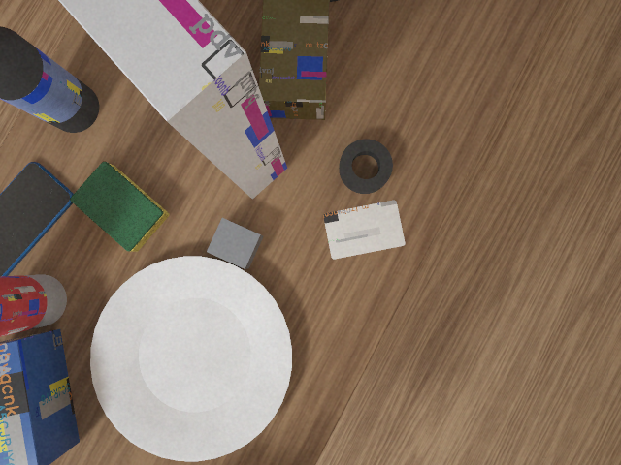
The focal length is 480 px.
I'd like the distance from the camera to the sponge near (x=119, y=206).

53.1 cm

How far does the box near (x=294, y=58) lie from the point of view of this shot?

50.0 cm

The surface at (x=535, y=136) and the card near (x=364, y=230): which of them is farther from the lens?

The surface at (x=535, y=136)

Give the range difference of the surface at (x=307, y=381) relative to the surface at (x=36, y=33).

-92.5 cm

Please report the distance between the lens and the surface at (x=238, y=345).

54.2 cm

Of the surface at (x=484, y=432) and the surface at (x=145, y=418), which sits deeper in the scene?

The surface at (x=484, y=432)

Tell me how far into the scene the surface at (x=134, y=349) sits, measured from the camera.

54.3 cm

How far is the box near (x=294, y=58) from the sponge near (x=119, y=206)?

25.0 cm

